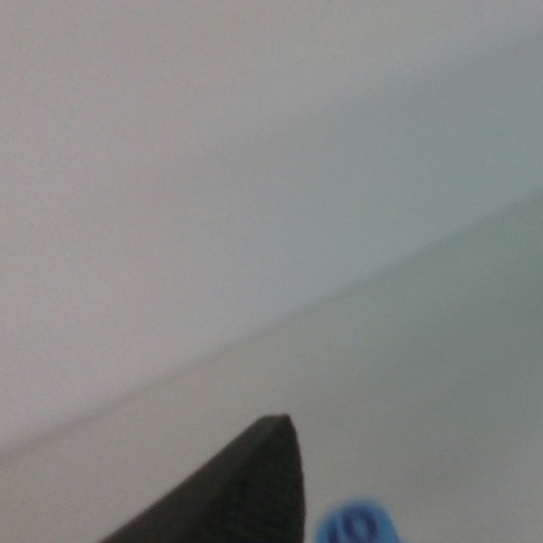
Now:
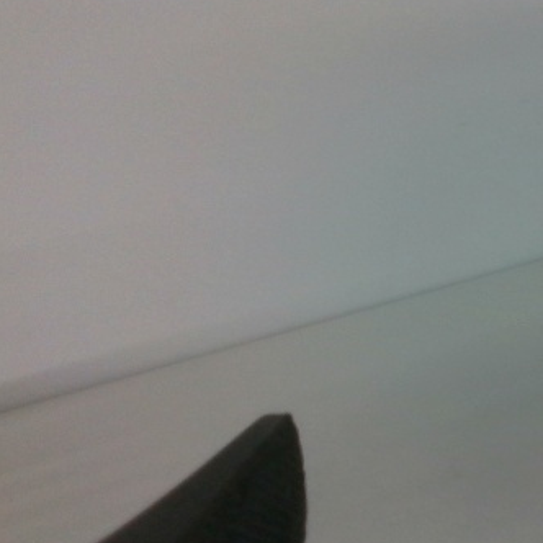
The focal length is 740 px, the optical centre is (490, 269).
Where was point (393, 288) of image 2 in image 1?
[231, 337]
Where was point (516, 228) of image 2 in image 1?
[322, 272]
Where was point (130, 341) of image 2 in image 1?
[21, 422]
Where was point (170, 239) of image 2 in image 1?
[42, 338]
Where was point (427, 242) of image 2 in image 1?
[253, 298]
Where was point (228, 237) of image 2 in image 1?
[89, 328]
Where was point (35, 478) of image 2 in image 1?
out of view
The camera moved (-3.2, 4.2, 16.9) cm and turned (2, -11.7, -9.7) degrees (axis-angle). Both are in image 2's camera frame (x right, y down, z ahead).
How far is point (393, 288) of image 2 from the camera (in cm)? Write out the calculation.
In image 1: (231, 337)
Lens distortion: small
With the camera's turn undone = (231, 337) rotated by (-2, 11.7, 9.7) degrees = (381, 329)
Parallax in y = 329 - 288 = 41 px
Pixels from centre = 329 - 269 = 60 px
Depth = (focal length * move down - pixels from centre * move ahead) / parallax = (740 * 4.2 - 60 * 16.9) / 41 = (3108 - 1014) / 41 = 2094 / 41 = 51.1 cm
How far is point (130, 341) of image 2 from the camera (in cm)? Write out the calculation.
In image 1: (21, 422)
Lens distortion: small
With the camera's turn undone = (21, 422) rotated by (-2, 11.7, 9.7) degrees = (190, 371)
Parallax in x = 190 - 130 = 60 px
Pixels from centre = 190 - 490 = -300 px
Depth = (focal length * move right - pixels from centre * move ahead) / parallax = (740 * (-3.2) - (-300) * 16.9) / 60 = (-2368 - (-5070)) / 60 = 2702 / 60 = 45.0 cm
